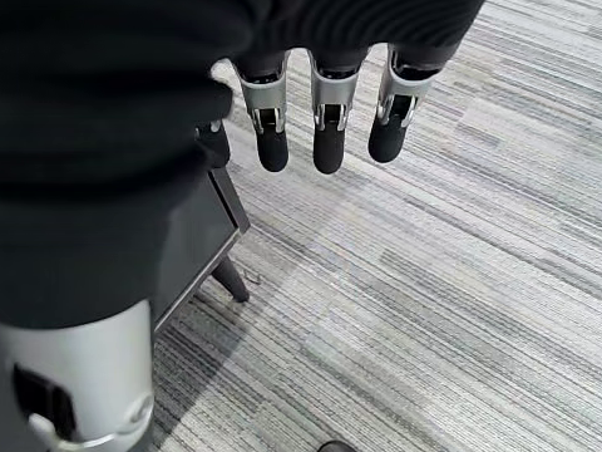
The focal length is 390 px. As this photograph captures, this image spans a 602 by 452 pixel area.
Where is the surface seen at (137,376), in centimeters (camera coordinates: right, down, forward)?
(-3.1, 2.8, 7.1)

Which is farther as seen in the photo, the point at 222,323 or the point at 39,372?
the point at 222,323

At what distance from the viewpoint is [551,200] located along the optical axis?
0.683 meters

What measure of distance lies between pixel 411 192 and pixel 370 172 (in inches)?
3.35

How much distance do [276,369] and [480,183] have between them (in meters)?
0.482

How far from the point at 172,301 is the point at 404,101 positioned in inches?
13.17

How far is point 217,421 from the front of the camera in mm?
541

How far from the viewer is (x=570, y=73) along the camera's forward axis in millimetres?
816

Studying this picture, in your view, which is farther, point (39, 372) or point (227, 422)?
point (227, 422)

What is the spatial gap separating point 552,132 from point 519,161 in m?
0.094

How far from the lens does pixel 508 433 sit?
50.9 centimetres

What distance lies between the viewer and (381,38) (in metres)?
0.080

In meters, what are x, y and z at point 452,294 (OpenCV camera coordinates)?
(0.238, 0.108, 0.611)

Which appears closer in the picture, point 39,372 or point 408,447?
point 39,372

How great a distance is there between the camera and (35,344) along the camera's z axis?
6.0 cm

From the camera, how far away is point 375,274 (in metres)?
0.637

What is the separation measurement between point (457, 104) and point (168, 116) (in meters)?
0.846

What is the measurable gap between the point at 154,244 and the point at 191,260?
33.4 cm

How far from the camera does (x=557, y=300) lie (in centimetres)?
59.3

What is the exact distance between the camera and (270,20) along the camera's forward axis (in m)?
0.071

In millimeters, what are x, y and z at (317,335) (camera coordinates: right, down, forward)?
(26, 170, 592)

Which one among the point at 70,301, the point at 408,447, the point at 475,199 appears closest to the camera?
the point at 70,301

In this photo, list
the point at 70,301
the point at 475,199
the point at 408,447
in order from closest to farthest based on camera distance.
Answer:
1. the point at 70,301
2. the point at 408,447
3. the point at 475,199
